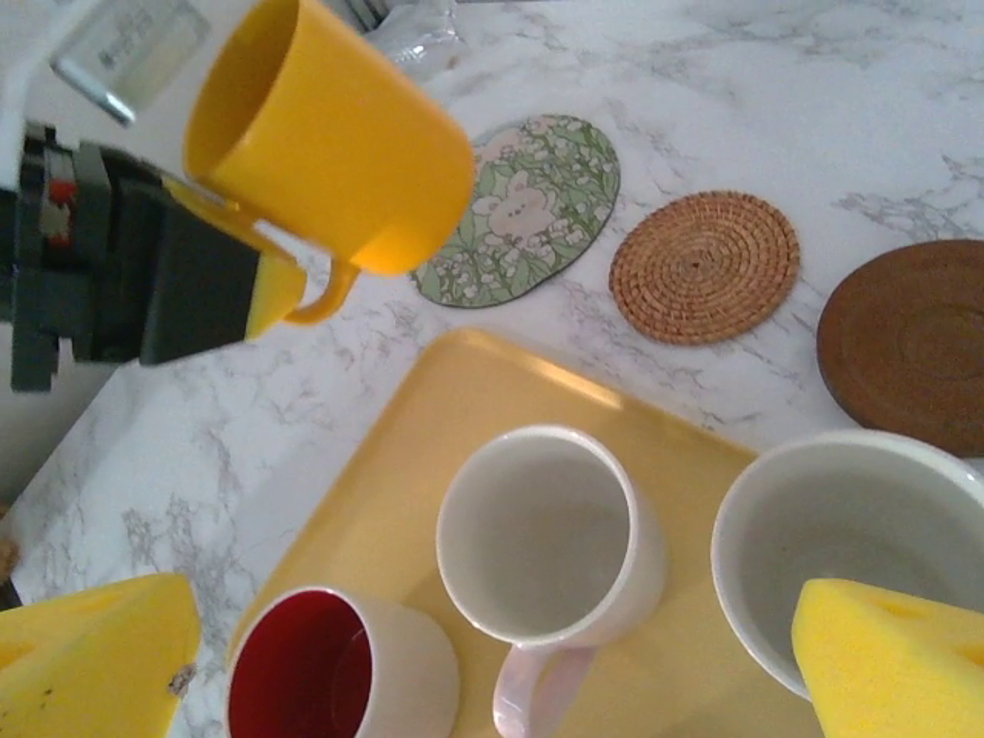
To touch the pale cup at (838, 538) and then the white mug at (546, 546), should the gripper travel to the right or left? Return JSON.
Answer: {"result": "left"}
If the pale cup at (838, 538) were pushed straight away from the white mug at (546, 546), which way would it move from the camera's view, right or left? Return JSON.
Answer: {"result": "right"}
